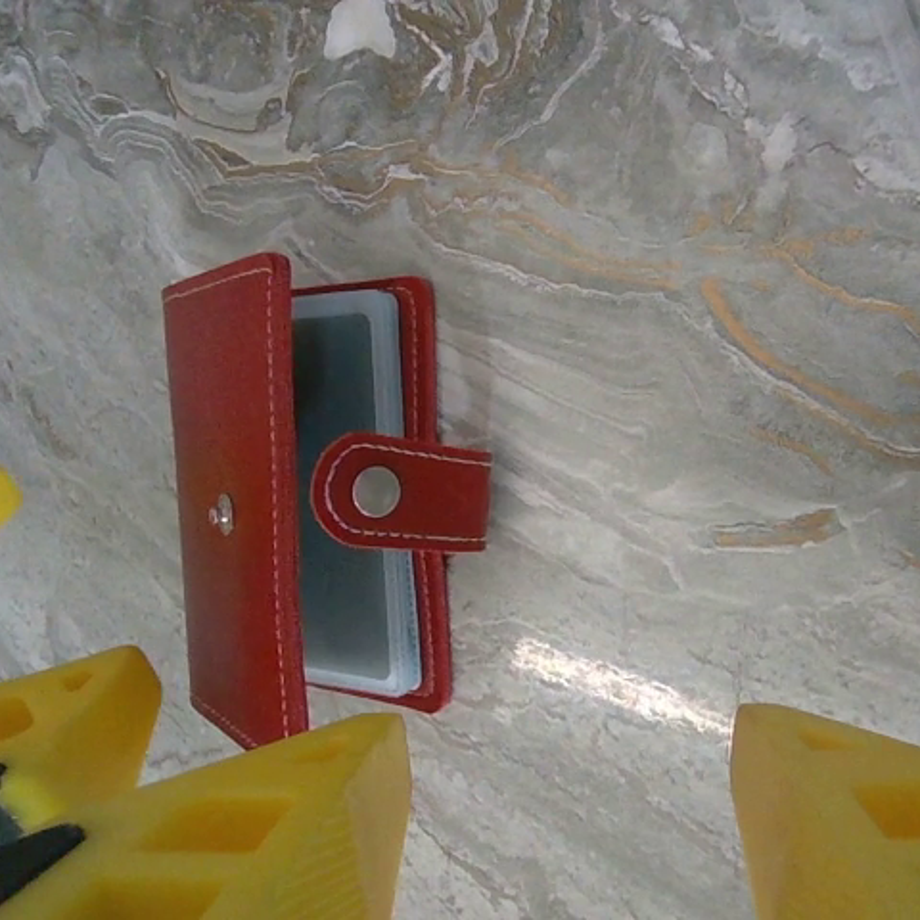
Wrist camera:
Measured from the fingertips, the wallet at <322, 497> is 7.2 cm away.
